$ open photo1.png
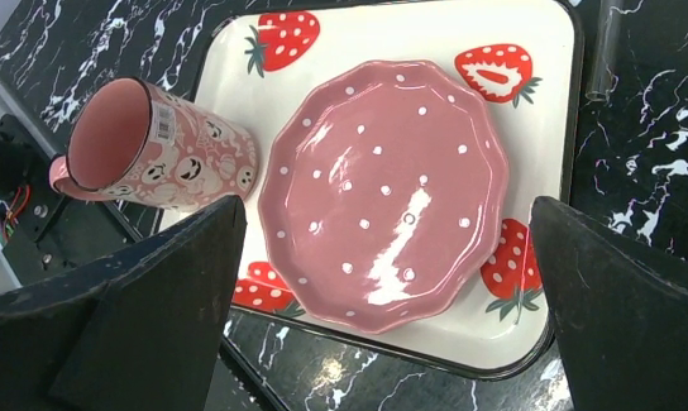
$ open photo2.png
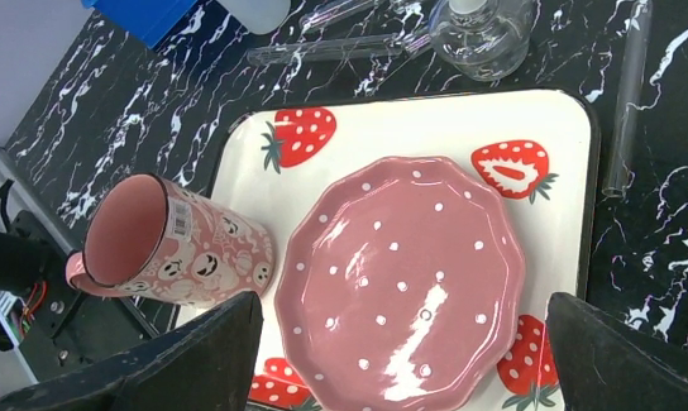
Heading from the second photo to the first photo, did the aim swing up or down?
down

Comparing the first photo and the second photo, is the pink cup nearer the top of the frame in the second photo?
no

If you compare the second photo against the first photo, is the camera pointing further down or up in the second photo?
up

